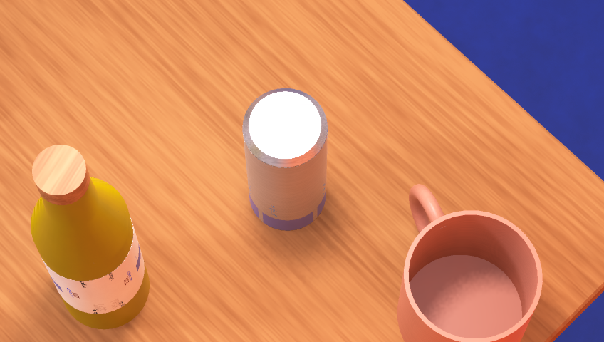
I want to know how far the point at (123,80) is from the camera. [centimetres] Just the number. 123
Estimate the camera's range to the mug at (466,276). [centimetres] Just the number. 117
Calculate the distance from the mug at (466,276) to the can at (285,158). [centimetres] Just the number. 18
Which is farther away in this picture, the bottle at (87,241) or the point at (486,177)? point at (486,177)
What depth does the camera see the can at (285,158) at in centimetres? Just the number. 106
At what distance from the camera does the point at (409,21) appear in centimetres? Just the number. 124
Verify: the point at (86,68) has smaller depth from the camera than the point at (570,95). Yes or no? yes
